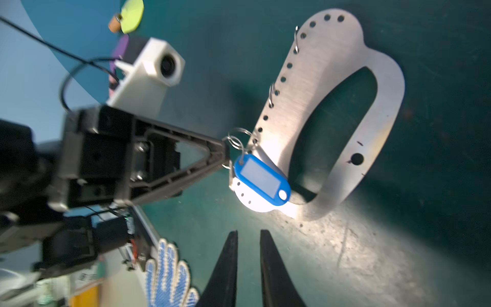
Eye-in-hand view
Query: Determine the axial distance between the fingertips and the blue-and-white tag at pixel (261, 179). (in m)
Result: 0.052 m
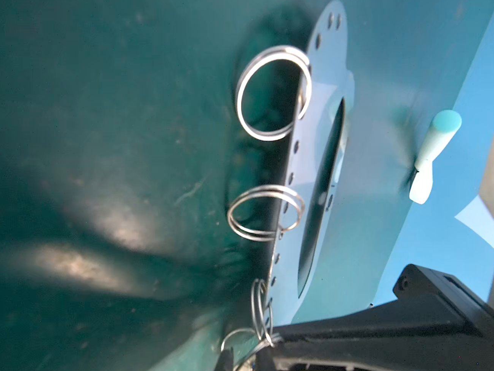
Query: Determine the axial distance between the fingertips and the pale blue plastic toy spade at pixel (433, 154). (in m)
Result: 0.237 m
